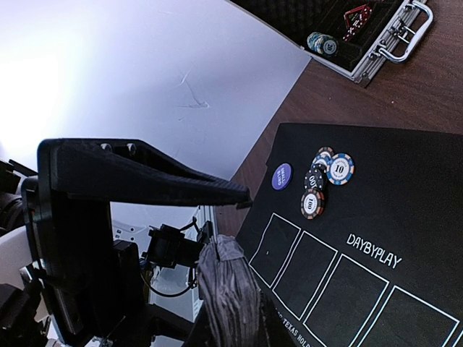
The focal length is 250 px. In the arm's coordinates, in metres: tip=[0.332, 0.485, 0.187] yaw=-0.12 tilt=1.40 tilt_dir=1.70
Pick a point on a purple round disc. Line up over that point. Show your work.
Purple round disc: pixel (283, 173)
Going straight down, the gripper lands at: (401, 314)
Error right in the picture ≈ -0.090 m
Error up in the picture ≈ 0.264 m
Picture right, in the arm's axes = (cos(yaw), sin(yaw)) = (cos(-0.12), sin(-0.12)) = (0.993, -0.120)
Picture up, in the arm's axes = (-sin(yaw), cos(yaw)) = (0.120, 0.993)
Move = error right × picture right + error up × picture up = -0.090 × (0.993, -0.120) + 0.264 × (0.120, 0.993) = (-0.058, 0.273) m
Target = tip + move = (0.332, 0.485) + (-0.058, 0.273) = (0.274, 0.758) m
Length of the move = √((-0.058)² + 0.273²) = 0.279 m
Already lined up (within 0.02 m)? 0.279 ≥ 0.02, so no
